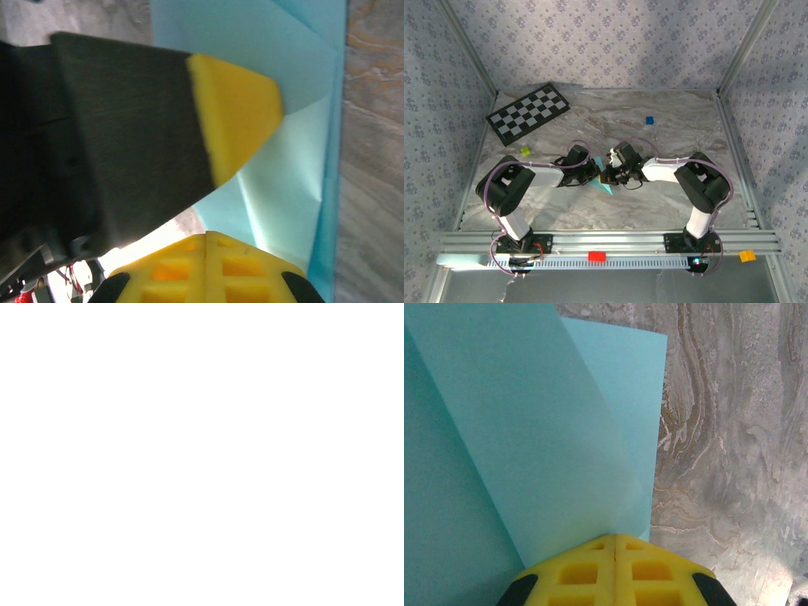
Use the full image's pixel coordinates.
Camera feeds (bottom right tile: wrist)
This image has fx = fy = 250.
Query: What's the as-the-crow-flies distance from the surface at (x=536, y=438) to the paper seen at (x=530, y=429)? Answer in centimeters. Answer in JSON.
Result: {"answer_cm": 0.3}
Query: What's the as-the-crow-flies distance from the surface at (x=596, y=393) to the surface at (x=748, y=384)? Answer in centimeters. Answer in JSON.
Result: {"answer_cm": 11.2}
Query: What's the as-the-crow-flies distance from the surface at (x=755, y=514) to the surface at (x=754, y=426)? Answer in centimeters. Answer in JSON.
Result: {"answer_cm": 9.3}
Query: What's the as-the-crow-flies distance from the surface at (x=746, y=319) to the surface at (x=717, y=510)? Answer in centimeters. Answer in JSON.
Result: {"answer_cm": 10.8}
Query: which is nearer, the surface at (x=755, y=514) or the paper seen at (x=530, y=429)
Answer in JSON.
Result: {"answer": "paper seen at (x=530, y=429)"}
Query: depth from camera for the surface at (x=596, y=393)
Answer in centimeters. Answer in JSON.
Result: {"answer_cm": 7.6}
